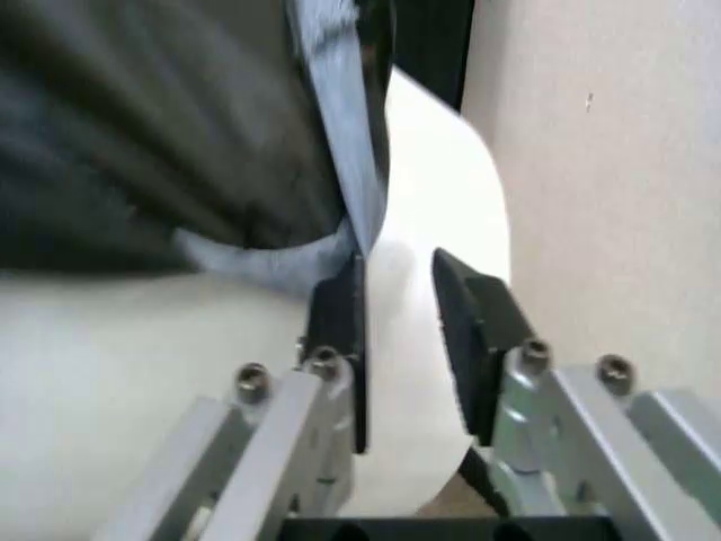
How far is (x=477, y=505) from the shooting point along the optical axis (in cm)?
53.8

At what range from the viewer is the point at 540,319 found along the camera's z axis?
0.36 meters
